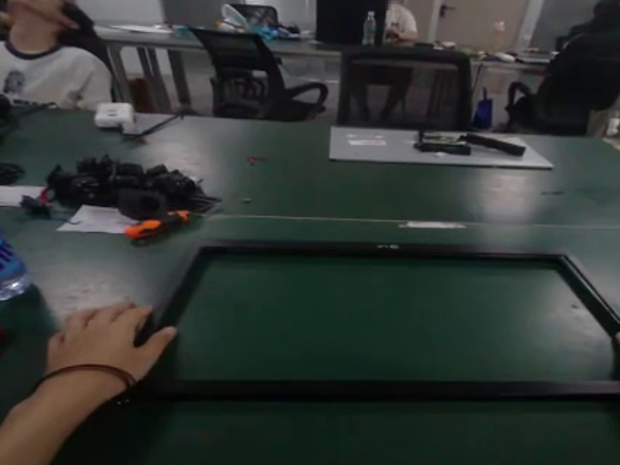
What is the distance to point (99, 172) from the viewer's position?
751 mm

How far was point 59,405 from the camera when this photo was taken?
28.9 cm

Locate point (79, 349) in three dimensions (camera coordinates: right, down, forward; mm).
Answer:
(-178, 123, 363)

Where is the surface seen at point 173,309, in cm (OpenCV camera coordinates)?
(-13.1, 10.3, 45.5)

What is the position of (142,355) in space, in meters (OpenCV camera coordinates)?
(-0.132, 0.132, 0.365)

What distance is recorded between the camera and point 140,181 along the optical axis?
2.425 feet

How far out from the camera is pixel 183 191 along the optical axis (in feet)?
2.376

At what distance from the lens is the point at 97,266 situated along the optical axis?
568 mm

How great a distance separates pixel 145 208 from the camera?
2.136ft

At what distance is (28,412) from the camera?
283mm

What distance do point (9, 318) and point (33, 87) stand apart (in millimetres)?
1648

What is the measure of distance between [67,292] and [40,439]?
275 mm

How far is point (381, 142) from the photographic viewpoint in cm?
105.2

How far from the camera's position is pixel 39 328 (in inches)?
18.49
